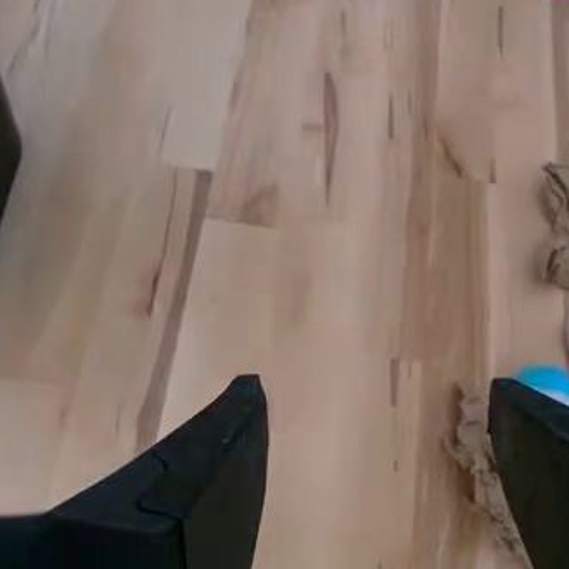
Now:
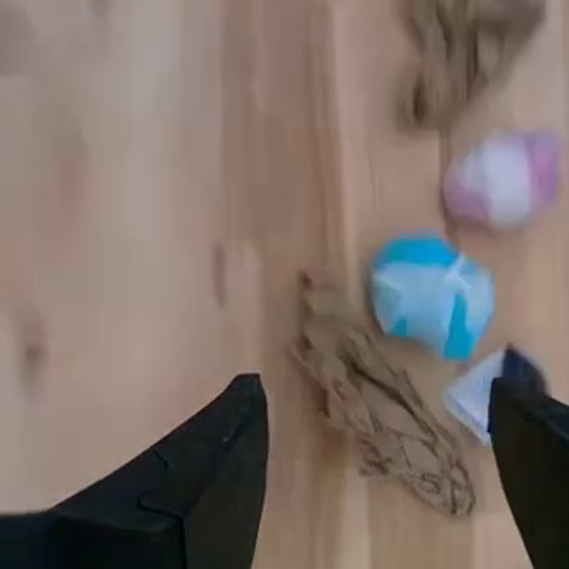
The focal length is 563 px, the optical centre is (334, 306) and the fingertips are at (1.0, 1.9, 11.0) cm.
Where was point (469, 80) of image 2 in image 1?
out of view
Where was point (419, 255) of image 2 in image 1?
[547, 382]
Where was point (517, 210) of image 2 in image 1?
out of view
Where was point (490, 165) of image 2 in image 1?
out of view
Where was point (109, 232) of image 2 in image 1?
[319, 343]
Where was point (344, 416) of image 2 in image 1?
[485, 500]
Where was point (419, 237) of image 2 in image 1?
[547, 369]
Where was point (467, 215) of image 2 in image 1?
out of view
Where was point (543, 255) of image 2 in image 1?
out of view
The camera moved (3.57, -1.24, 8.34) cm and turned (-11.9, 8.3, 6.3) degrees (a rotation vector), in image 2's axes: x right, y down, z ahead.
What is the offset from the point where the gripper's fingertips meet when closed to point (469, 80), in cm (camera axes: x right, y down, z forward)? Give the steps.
In image 1: out of view, so can't triangulate
Depth: about 27.2 cm
Right of the camera = (x - centre x) * depth / focal length = (469 - 334) * 27.2 / 563 = 6.5 cm
Down from the camera = (y - centre y) * depth / focal length = (80 - 306) * 27.2 / 563 = -10.9 cm
From the fingertips = (right, down, depth) - fingertips = (6.5, -10.9, 27.2) - (1.0, 1.9, 11.0) = (5.5, -12.8, 16.2) cm
Would the fingertips close on that exact spot? no
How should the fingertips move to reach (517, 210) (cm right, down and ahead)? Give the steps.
In image 1: out of view, so can't triangulate
Depth: about 24.7 cm
Right of the camera = (x - centre x) * depth / focal length = (517 - 334) * 24.7 / 563 = 8.0 cm
Down from the camera = (y - centre y) * depth / focal length = (210 - 306) * 24.7 / 563 = -4.2 cm
From the fingertips = (right, down, depth) - fingertips = (8.0, -4.2, 24.7) - (1.0, 1.9, 11.0) = (7.0, -6.1, 13.7) cm
Would the fingertips close on that exact spot? no
